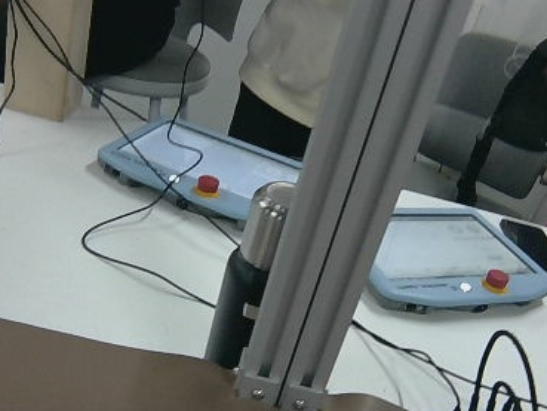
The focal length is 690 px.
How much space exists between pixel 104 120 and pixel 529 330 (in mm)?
725

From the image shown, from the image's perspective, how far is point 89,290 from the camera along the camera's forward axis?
0.74m

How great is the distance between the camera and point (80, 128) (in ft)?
3.58

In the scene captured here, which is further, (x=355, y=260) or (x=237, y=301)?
(x=237, y=301)

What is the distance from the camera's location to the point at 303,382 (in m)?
0.49

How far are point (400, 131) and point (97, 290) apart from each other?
0.45 meters

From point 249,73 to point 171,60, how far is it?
0.23 m

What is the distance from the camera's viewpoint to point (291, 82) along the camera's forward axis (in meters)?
1.38

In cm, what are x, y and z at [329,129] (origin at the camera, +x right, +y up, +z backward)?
(3.3, 4.4, -41.0)

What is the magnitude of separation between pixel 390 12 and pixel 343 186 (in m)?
0.10

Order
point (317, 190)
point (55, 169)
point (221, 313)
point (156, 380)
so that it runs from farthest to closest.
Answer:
point (55, 169) → point (221, 313) → point (156, 380) → point (317, 190)

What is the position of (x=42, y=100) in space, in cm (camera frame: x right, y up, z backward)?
(-35.3, 16.0, -107.6)

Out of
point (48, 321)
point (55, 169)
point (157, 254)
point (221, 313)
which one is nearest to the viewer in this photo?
point (221, 313)

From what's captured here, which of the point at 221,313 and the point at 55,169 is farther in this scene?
the point at 55,169

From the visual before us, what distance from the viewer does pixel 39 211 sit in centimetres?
85.8

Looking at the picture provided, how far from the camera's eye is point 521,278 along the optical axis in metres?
0.94

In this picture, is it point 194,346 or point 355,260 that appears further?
point 194,346

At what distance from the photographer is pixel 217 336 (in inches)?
21.70

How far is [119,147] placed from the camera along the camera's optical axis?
0.99 metres

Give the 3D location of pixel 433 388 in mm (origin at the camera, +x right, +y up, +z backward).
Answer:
(176, -200, -739)

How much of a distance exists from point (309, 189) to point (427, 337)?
0.46 m

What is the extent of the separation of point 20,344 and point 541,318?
0.70 metres

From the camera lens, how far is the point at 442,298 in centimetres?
84.8
